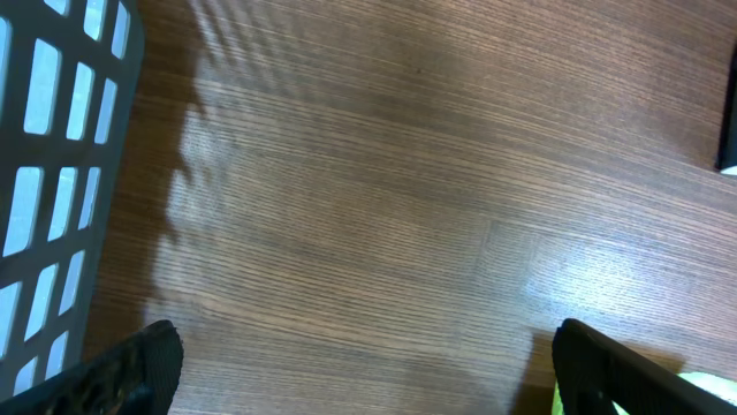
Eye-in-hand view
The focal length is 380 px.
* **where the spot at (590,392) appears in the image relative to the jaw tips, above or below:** Below.
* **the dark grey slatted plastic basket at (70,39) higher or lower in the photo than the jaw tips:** Higher.
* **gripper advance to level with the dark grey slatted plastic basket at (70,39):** 7.5 cm.
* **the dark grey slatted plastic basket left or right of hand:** Left.
